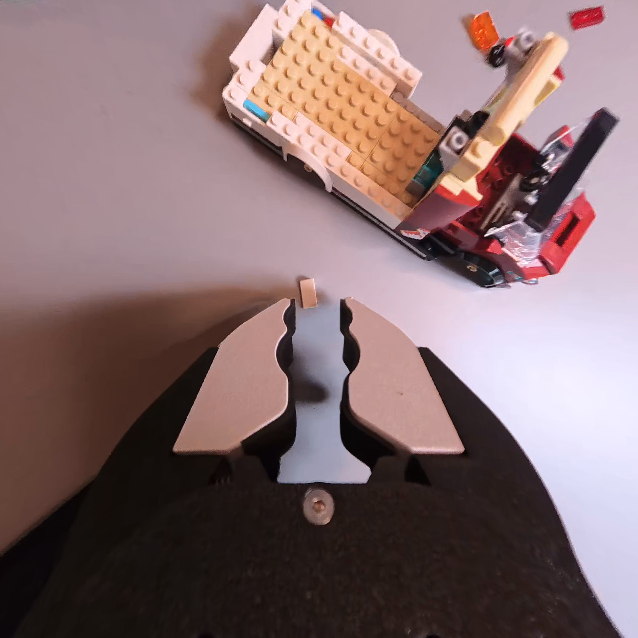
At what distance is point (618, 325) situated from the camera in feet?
0.531

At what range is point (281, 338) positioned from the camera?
0.098m

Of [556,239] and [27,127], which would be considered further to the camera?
[27,127]

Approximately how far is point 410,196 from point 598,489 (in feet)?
0.688

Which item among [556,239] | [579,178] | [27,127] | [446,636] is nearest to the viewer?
[446,636]

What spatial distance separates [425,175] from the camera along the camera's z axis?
4.71 inches

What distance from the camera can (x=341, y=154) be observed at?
13.2 cm

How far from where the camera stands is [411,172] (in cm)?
13.5

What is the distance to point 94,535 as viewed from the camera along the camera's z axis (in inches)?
1.93

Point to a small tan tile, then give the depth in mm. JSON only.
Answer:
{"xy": [309, 293], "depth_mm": 150}

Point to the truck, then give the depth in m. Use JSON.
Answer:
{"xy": [346, 114], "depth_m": 0.131}

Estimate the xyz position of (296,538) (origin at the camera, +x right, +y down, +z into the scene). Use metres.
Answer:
(-0.004, 0.037, 0.045)

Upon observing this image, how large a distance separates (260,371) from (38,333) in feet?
0.493

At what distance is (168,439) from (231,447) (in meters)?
0.016

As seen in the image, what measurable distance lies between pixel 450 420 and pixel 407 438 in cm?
1.4

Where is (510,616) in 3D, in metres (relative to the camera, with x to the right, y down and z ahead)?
(0.027, 0.042, 0.038)

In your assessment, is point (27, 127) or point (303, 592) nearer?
point (303, 592)

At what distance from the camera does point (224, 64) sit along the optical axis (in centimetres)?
14.8

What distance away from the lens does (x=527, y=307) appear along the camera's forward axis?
6.28 inches
